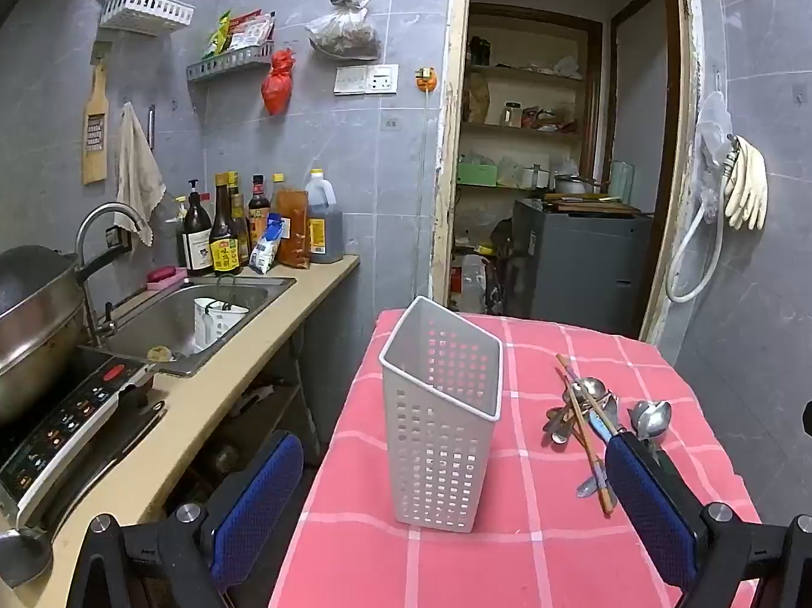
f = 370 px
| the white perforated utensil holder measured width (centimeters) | 7.3 |
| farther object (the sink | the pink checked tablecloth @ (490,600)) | sink |
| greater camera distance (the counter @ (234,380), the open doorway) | open doorway |
